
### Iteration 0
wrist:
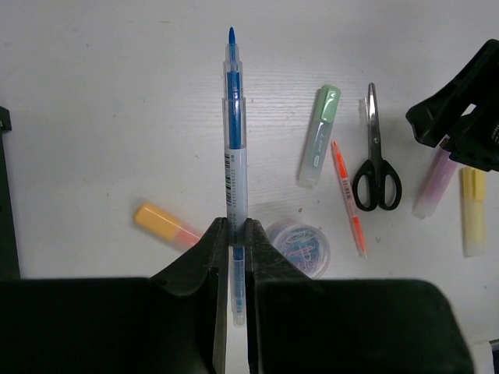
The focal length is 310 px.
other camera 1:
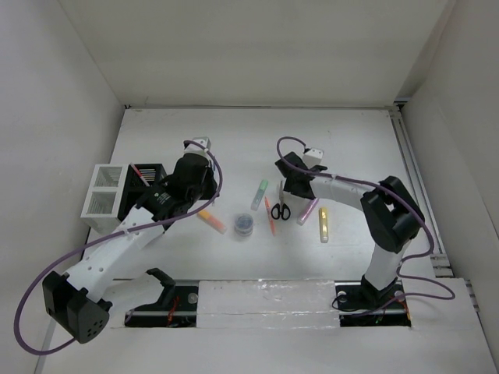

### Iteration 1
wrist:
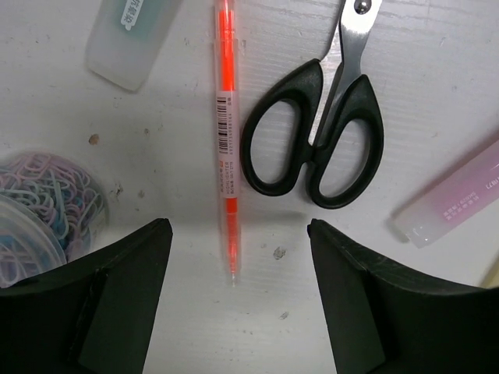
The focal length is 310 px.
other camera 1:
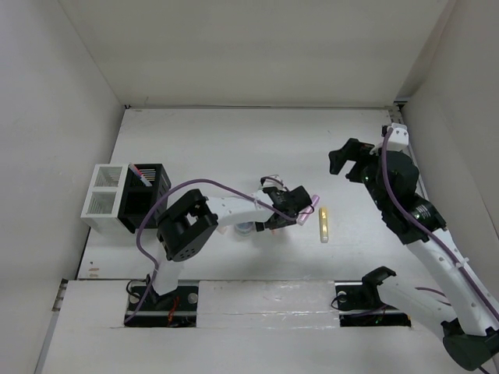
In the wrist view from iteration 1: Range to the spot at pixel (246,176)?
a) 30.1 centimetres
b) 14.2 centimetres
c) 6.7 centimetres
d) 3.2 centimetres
b
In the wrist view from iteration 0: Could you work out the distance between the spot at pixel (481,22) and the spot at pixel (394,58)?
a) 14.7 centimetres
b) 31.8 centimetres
a
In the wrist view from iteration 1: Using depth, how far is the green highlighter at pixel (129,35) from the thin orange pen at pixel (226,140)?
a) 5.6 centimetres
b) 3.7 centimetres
a
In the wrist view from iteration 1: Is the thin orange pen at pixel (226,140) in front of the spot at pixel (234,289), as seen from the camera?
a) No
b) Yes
b
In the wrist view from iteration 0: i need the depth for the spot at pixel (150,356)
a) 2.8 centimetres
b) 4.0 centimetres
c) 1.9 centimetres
b
